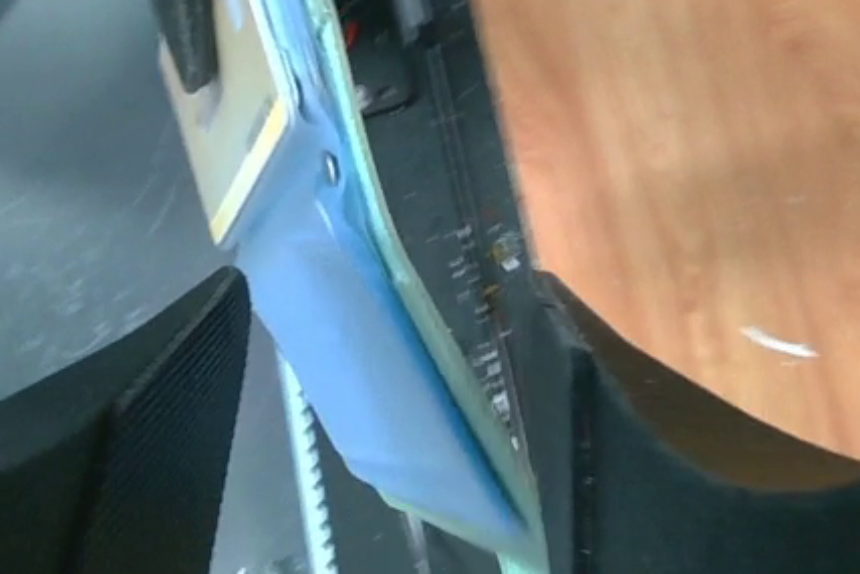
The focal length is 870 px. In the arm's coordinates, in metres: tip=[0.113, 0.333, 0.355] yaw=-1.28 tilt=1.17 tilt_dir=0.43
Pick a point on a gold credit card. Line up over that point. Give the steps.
Gold credit card: at (236, 115)
Going straight down, the gripper lands at: (386, 290)
Gap right in the picture ≈ -0.036 m
Gap up in the picture ≈ 0.038 m
Picture right, in the arm's axes = (cos(yaw), sin(yaw)) = (cos(-1.28), sin(-1.28)) = (0.287, -0.958)
Picture up, in the arm's axes = (-sin(yaw), cos(yaw)) = (0.958, 0.287)
Move = gap right × picture right + gap up × picture up = -0.036 × (0.287, -0.958) + 0.038 × (0.958, 0.287) = (0.026, 0.045) m
Goal = tip + move = (0.113, 0.333) + (0.026, 0.045) = (0.139, 0.378) m
Distance to move = √(0.026² + 0.045²) = 0.052 m
Lined up before moving (within 0.02 m)? 0.052 ≥ 0.02, so no
